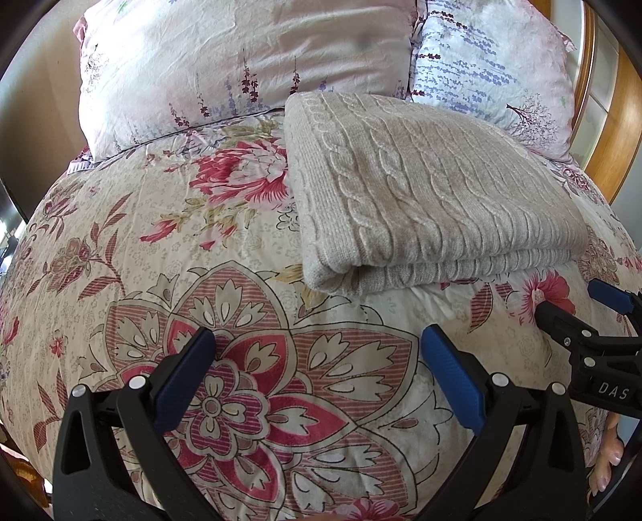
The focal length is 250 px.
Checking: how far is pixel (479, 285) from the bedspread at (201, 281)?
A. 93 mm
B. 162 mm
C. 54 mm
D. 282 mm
B
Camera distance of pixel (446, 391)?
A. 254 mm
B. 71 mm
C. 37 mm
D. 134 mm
B
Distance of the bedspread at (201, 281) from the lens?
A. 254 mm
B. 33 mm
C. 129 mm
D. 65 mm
C
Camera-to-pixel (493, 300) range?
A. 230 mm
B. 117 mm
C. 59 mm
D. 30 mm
B
